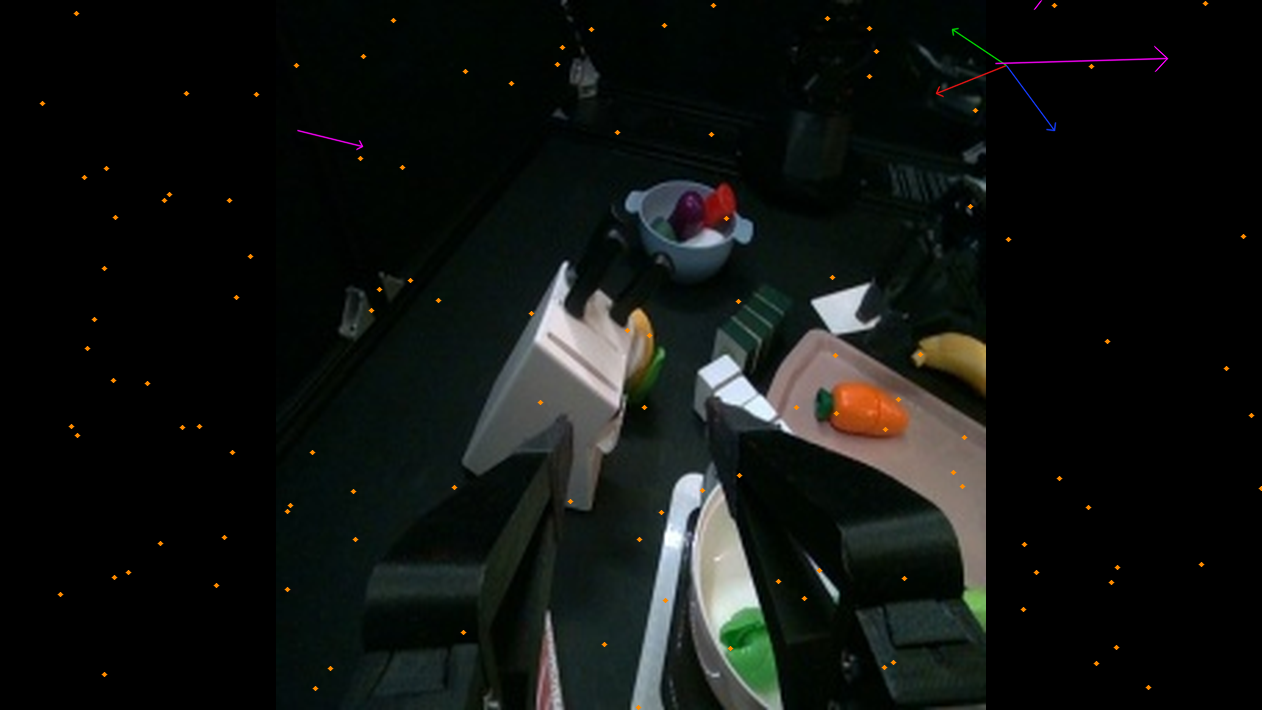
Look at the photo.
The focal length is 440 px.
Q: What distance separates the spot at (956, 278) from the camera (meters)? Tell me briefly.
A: It's about 0.371 metres away.
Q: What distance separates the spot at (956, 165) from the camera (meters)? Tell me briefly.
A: Approximately 0.786 metres.
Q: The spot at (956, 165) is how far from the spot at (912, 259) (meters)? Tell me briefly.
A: Roughly 0.572 metres.
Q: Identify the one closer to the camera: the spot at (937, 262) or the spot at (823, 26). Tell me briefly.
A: Should be the spot at (937, 262).
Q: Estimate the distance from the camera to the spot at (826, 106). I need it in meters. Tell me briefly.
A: Looks like 0.648 metres.
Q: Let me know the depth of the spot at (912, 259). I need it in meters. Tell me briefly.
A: Somewhere near 0.378 metres.
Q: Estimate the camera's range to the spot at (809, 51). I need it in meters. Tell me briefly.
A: The spot at (809, 51) sits about 0.631 metres away.
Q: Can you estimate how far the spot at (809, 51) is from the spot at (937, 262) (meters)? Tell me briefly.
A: Straight line: 0.377 metres.
